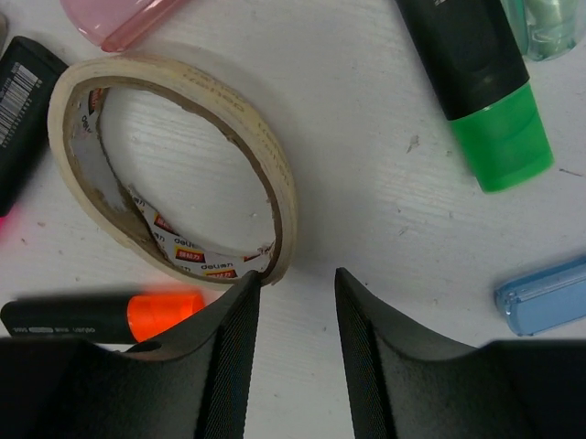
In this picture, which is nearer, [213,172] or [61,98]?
[61,98]

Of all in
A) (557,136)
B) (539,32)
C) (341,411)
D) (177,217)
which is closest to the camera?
(539,32)

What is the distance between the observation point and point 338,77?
0.428ft

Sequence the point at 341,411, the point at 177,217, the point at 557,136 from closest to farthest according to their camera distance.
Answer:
1. the point at 557,136
2. the point at 177,217
3. the point at 341,411

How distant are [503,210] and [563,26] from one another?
67 millimetres

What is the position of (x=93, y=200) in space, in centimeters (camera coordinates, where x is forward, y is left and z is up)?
(14.1, 8.1, 1.0)

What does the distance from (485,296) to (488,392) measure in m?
0.15

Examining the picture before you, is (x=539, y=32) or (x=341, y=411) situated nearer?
(x=539, y=32)

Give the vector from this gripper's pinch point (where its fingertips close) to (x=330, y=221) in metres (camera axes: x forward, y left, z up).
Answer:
(0.007, -0.015, 0.019)

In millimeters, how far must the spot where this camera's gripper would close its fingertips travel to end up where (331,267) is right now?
23

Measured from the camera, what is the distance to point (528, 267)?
15.9 cm

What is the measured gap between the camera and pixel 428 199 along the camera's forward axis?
149mm

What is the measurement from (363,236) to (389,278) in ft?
0.08

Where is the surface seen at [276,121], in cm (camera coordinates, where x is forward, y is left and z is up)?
(13.9, 0.9, 4.0)

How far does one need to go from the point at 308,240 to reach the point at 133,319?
9.1 centimetres

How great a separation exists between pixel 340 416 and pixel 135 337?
12.5 centimetres

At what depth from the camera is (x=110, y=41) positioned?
123mm

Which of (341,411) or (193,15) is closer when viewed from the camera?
(193,15)

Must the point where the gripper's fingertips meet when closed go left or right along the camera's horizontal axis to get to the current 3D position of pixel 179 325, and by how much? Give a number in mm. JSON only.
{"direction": "left", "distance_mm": 29}

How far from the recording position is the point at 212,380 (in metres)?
0.07

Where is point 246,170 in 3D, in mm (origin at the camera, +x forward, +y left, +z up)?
(148, 22, 22)

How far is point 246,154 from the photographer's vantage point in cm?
12.7

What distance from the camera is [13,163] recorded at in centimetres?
14.2

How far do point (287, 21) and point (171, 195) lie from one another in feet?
0.28

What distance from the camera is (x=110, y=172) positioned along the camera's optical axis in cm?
15.1

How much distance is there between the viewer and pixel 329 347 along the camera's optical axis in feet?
0.62

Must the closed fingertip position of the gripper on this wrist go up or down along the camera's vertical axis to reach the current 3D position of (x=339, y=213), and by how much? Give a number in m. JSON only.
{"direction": "up", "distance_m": 0.023}
